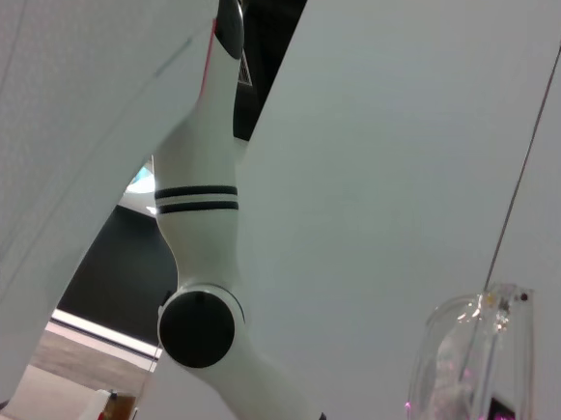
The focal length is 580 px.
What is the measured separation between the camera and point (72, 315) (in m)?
4.673

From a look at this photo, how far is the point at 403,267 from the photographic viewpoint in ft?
2.600

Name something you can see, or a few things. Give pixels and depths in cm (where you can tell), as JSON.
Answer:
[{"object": "lens", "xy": [468, 367]}, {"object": "white robot limb", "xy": [204, 269], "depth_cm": 44.6}]

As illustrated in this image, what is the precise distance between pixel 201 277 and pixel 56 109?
0.668 ft

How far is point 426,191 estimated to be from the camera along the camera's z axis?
82.6 centimetres

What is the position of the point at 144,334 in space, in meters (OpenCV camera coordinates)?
(-1.051, 0.963, 4.541)

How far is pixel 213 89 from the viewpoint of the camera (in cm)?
47.2

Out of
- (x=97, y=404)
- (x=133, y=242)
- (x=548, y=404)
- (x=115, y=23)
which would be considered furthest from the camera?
(x=133, y=242)

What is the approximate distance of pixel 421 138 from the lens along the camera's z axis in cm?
85.4

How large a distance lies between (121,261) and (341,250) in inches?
159.15

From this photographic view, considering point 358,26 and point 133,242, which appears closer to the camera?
point 358,26

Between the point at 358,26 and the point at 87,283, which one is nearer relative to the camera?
the point at 358,26

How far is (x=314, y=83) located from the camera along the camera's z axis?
906 millimetres

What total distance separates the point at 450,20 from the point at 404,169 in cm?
25.9

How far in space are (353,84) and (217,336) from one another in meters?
0.580

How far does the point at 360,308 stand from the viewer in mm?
780

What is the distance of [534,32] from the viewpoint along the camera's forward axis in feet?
2.912

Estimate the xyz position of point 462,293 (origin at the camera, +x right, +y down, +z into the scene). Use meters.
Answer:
(0.241, 0.110, 0.774)
